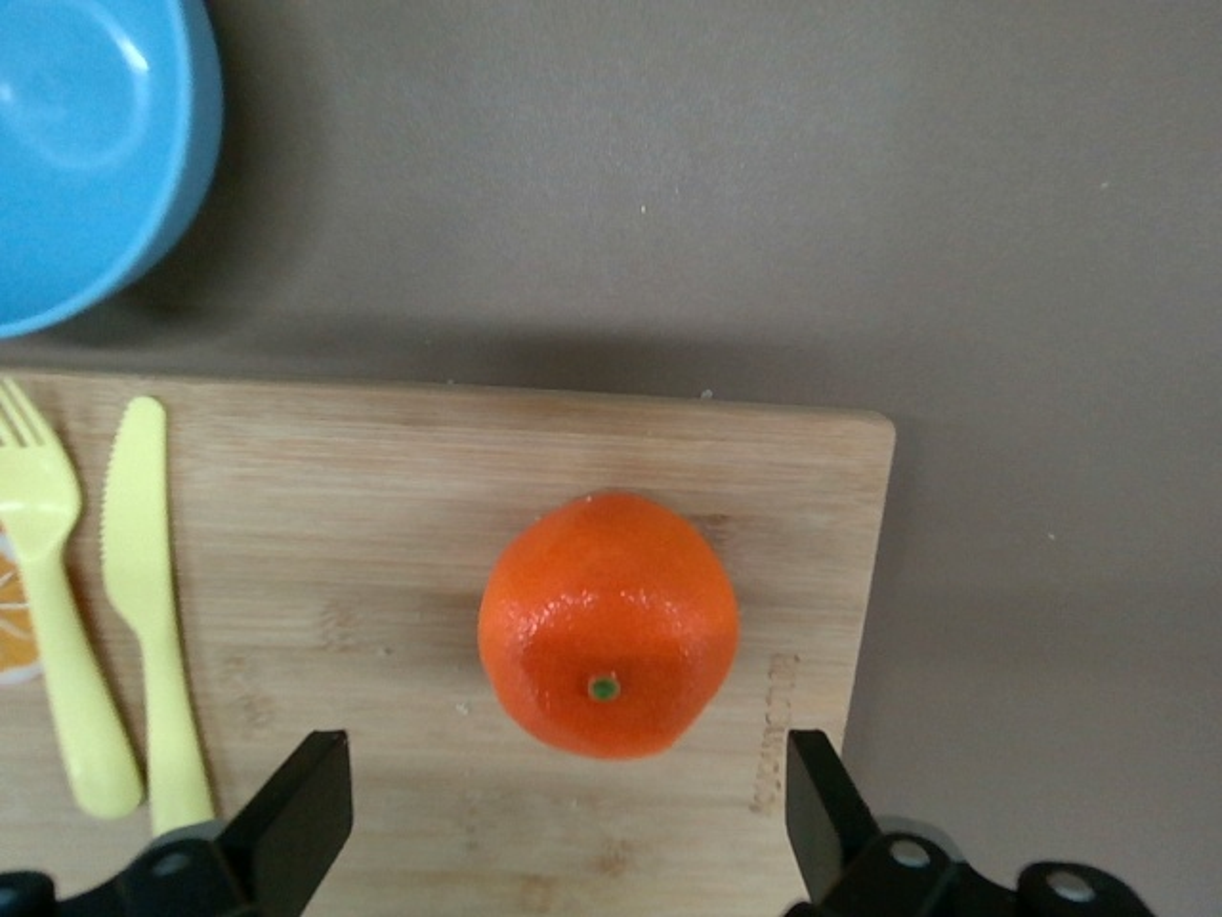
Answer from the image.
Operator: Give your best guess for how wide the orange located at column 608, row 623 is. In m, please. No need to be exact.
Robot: Looks like 0.07 metres.
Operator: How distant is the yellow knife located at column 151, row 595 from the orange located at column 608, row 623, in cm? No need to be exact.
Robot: ~16 centimetres
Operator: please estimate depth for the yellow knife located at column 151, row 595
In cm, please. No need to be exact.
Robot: Around 24 centimetres.
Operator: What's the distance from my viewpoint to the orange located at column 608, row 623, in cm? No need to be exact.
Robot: Approximately 19 centimetres.
